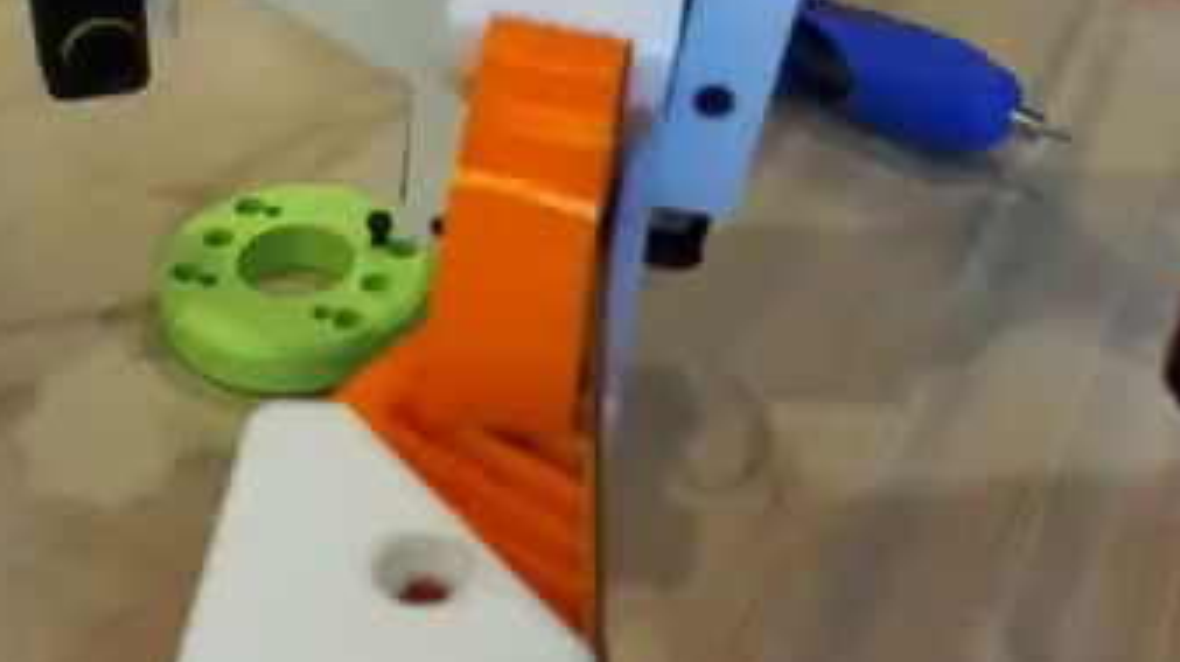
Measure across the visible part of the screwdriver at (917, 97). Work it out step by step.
Physical size ≈ 4.8 cm
Edge pixels: (904, 147), (936, 32)
Size in the image = √((936 − 904)² + (147 − 32)²) = 119 px
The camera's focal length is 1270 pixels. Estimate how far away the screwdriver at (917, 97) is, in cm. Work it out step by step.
Depth = focal length × physical size ÷ size in the image = 1270 × 4.8 ÷ 119 = 51.2 cm
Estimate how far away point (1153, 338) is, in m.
0.450
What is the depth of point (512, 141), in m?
0.155
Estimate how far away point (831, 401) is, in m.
0.413
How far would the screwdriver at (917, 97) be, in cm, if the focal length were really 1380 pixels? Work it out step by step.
Depth = focal length × physical size ÷ size in the image = 1380 × 4.8 ÷ 119 = 55.7 cm
